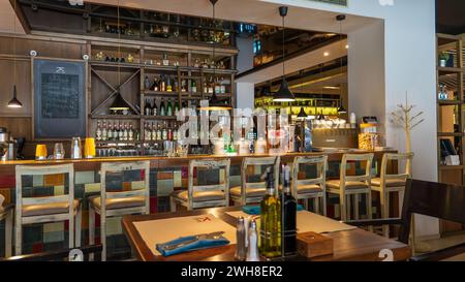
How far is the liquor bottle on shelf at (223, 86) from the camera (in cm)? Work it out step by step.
Endpoints: (222, 77), (222, 93)
True span ≈ 31.7 cm
Span in pixels = 93 − 77 = 16 px
Focal length ≈ 350 px
Depth = focal length × true span ÷ span in pixels = 350 × 31.7 ÷ 16 = 693.4 cm
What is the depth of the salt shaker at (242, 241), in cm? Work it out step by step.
Endpoints: (242, 216), (241, 260)
True span ≈ 14.8 cm
Span in pixels = √((242 − 241)² + (260 − 216)²) = 44 px
Depth = focal length × true span ÷ span in pixels = 350 × 14.8 ÷ 44 = 117.7 cm
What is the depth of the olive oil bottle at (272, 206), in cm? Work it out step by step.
Endpoints: (270, 166), (270, 258)
True span ≈ 32.2 cm
Span in pixels = 258 − 166 = 92 px
Depth = focal length × true span ÷ span in pixels = 350 × 32.2 ÷ 92 = 122.5 cm
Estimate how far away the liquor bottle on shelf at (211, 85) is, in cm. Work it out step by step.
Endpoints: (211, 76), (210, 93)
True span ≈ 34.5 cm
Span in pixels = √((211 − 210)² + (93 − 76)²) = 17 px
Depth = focal length × true span ÷ span in pixels = 350 × 34.5 ÷ 17 = 710.3 cm
